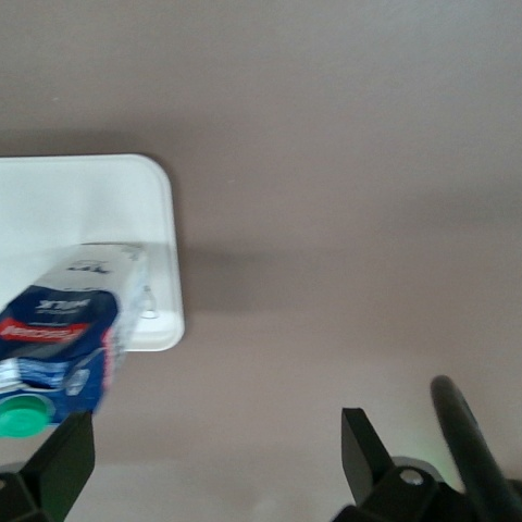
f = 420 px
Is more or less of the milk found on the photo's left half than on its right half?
more
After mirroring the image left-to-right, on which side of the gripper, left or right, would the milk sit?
right
